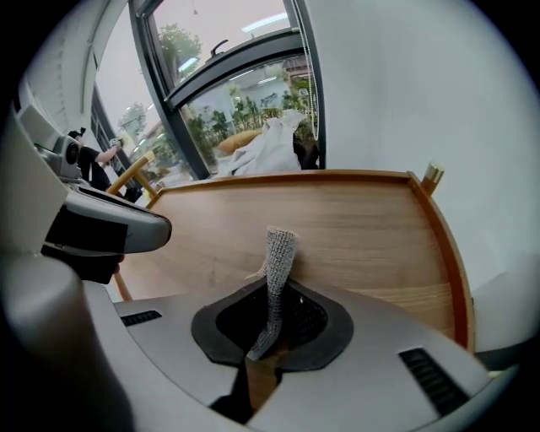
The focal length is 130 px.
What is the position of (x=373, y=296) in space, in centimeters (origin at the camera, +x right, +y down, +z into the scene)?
(7.9, 6.7, 7.7)

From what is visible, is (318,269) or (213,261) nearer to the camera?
(318,269)

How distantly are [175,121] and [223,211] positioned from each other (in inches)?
36.99

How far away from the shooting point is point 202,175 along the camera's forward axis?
893mm

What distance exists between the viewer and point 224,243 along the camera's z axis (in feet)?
0.502

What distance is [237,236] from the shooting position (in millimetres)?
155

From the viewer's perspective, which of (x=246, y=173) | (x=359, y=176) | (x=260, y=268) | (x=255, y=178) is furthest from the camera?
(x=246, y=173)

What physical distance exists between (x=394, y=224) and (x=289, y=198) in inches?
5.24

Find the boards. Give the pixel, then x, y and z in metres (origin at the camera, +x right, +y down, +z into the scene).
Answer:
[362, 228], at (0.091, 0.015, 0.120)

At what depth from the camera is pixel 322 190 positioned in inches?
6.74

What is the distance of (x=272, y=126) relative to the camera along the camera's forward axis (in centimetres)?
37.3

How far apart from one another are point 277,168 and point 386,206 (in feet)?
1.008

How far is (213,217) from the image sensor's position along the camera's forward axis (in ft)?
0.632

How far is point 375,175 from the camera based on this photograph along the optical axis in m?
0.151

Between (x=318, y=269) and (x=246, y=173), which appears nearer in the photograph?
(x=318, y=269)

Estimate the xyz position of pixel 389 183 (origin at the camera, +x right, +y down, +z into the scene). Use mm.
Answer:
(164, -45, 147)

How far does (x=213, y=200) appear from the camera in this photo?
0.225 meters

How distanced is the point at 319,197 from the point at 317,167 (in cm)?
44.3
